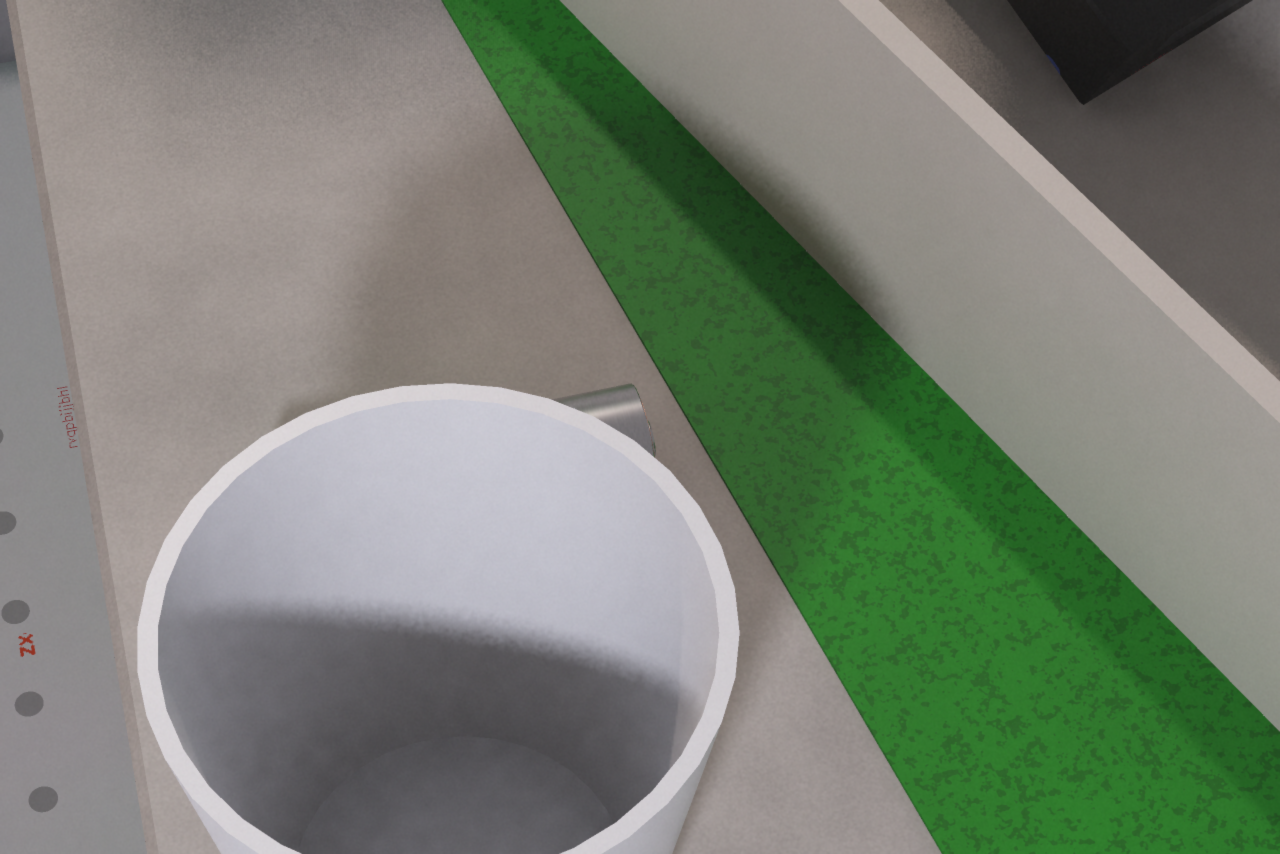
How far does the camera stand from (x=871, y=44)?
60.3cm

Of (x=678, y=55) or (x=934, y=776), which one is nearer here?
(x=934, y=776)

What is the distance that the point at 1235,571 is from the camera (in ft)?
1.95

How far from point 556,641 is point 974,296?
10.2cm

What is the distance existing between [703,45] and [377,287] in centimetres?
7.7

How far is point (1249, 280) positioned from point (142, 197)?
212 mm

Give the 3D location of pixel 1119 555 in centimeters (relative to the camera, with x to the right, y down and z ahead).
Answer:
(8.5, 2.3, 62.6)

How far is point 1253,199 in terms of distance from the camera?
0.67 m

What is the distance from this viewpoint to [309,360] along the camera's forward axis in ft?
2.15

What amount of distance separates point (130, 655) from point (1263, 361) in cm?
21.4

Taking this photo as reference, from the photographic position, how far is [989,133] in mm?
588

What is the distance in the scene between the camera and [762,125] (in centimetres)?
65.6

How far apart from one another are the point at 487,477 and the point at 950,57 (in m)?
0.18

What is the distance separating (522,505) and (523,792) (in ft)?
0.21

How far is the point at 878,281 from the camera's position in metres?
0.65

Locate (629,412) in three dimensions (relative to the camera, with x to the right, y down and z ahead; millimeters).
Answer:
(-2, -3, 623)

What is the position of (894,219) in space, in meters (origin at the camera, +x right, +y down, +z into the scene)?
(0.046, -0.037, 0.631)

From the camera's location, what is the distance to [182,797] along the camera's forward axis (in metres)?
0.60

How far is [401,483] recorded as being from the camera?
557 millimetres

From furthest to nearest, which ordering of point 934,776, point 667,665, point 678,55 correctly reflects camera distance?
point 678,55 → point 934,776 → point 667,665

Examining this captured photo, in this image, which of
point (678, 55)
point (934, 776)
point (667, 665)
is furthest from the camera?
point (678, 55)
